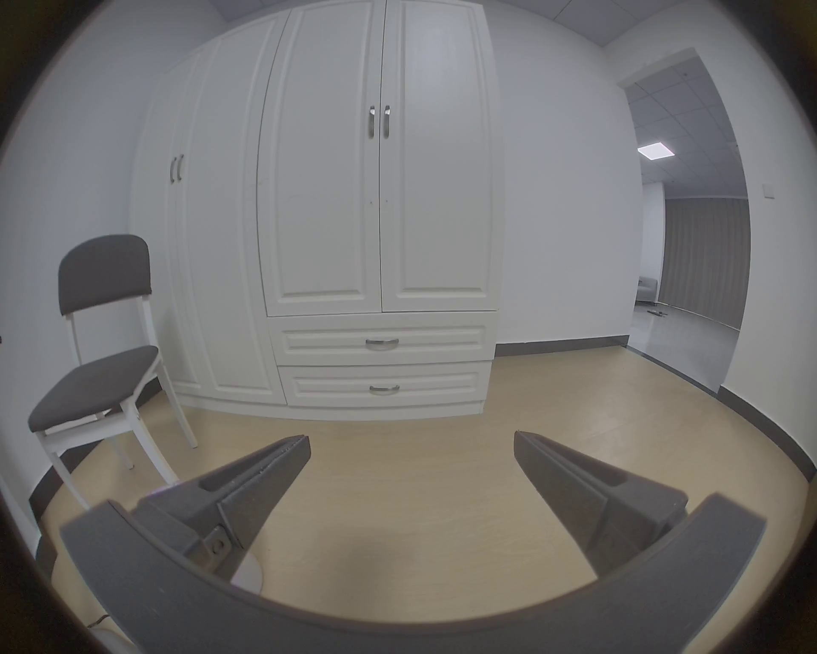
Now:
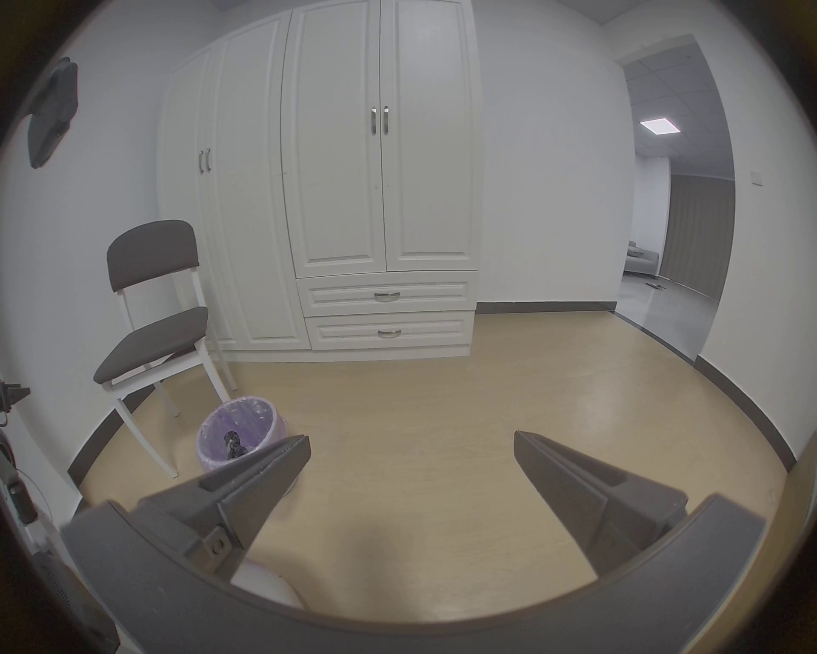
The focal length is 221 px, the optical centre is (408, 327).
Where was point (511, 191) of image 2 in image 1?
[522, 219]
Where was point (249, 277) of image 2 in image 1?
[214, 312]
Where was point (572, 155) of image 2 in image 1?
[582, 180]
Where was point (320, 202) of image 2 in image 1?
[299, 221]
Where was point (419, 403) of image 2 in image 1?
[424, 485]
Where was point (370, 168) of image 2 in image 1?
[365, 180]
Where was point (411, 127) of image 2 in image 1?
[417, 131]
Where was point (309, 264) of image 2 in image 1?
[283, 299]
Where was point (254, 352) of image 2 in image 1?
[221, 400]
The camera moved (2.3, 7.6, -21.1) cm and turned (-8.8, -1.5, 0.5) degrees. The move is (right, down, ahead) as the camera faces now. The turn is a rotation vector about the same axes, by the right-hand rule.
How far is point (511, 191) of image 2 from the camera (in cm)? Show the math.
Match in image 1: (522, 219)
Lens distortion: too large to triangulate
Depth by eye ≈ 122.7 cm
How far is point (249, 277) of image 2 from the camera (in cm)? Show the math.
Match in image 1: (214, 312)
Lens distortion: too large to triangulate
Depth by eye ≈ 87.2 cm
